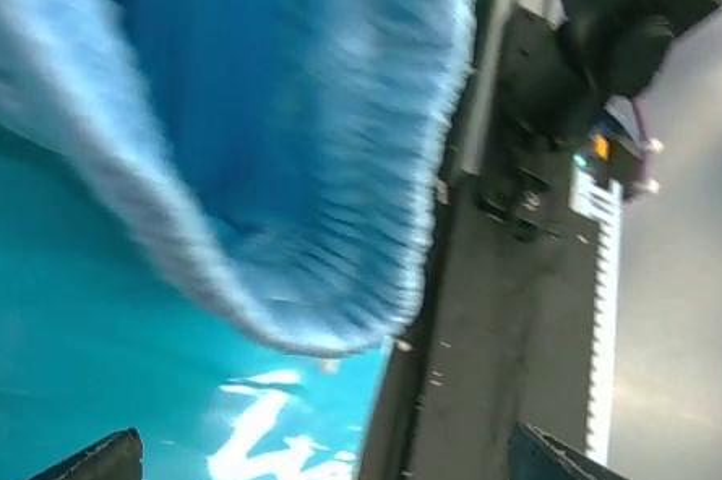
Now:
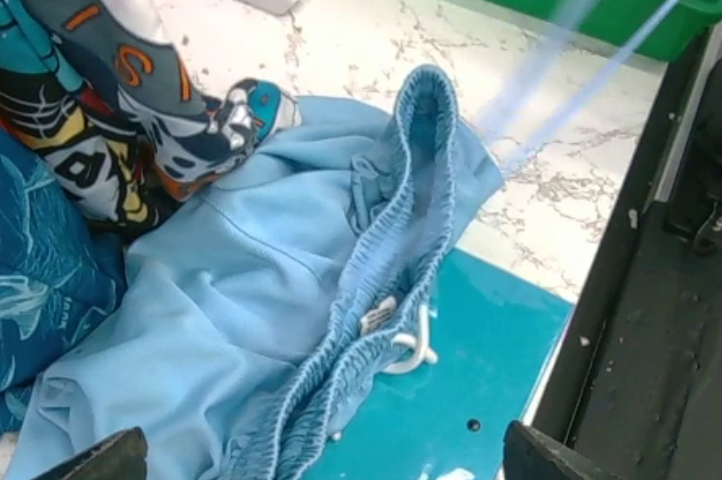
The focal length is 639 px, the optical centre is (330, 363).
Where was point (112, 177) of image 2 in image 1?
out of view
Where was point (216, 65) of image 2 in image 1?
out of view
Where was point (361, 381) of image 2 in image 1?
hidden
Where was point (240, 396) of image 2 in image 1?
out of view
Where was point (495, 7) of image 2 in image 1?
out of view
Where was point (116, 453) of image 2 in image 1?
on the gripper
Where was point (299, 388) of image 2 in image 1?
out of view
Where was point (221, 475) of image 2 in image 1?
out of view
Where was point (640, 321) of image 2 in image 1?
[462, 320]
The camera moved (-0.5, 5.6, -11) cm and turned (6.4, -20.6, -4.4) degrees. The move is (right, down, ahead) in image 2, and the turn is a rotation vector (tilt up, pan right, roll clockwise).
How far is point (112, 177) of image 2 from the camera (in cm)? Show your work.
In image 1: out of view, so can't triangulate
Estimated depth ≈ 34.2 cm
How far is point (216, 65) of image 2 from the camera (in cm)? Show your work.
In image 1: out of view, so can't triangulate
Estimated depth ≈ 53.5 cm
